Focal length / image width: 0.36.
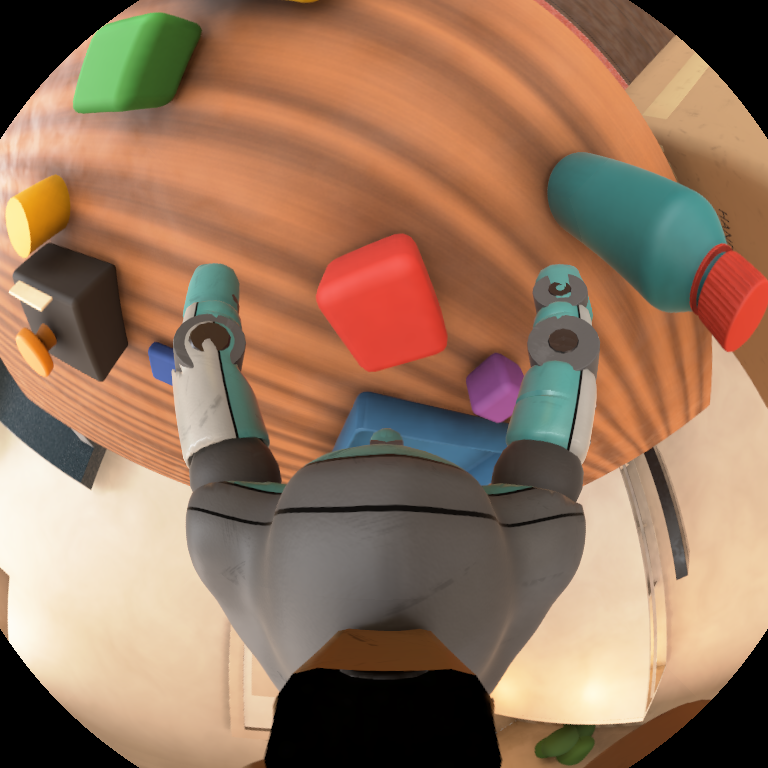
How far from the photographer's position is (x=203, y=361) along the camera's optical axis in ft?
0.204

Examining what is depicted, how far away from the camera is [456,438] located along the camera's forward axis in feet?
0.868

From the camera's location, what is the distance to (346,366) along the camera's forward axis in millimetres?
242

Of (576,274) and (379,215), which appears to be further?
(379,215)

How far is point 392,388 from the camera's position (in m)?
0.264

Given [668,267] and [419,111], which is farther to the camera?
[419,111]

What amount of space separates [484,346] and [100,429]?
0.804m

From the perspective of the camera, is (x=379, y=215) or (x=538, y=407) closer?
(x=538, y=407)

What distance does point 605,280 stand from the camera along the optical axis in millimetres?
159

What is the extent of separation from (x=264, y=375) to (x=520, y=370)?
0.240 meters

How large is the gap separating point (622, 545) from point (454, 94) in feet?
5.312

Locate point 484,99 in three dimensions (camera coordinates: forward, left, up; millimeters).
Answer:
(82, -53, 151)

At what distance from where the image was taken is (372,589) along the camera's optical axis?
2.4 centimetres

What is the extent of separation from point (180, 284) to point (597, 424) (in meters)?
0.531

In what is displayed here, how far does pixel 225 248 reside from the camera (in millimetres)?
152

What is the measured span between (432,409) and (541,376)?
0.215m

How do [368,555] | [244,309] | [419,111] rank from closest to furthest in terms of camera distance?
[368,555] → [419,111] → [244,309]

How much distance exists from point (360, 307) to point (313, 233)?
0.065 meters

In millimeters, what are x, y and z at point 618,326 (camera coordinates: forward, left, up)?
(191, -224, 55)

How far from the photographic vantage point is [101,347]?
0.516ft

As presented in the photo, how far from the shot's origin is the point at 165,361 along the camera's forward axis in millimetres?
210

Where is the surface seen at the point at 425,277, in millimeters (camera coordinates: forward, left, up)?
(131, -21, 54)

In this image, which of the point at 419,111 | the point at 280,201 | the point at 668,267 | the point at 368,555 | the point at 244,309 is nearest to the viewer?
the point at 368,555
